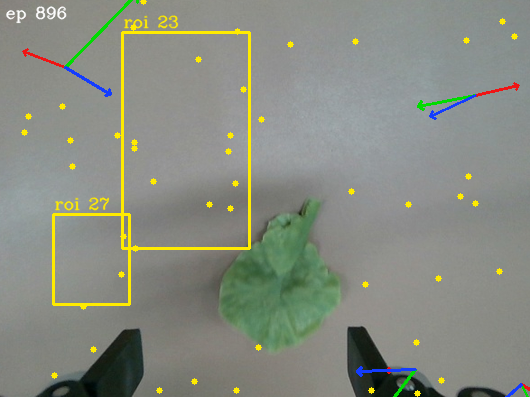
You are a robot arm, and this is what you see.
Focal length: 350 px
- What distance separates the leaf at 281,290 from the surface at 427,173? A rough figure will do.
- 18 centimeters
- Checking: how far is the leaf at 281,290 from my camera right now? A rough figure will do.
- 34 centimeters
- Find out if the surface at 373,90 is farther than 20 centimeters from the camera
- yes
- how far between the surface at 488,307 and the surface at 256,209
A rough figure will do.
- 24 centimeters
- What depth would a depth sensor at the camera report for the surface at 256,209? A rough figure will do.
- 33 centimeters
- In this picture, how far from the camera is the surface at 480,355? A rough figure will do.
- 34 centimeters
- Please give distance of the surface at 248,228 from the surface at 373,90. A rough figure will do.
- 17 centimeters
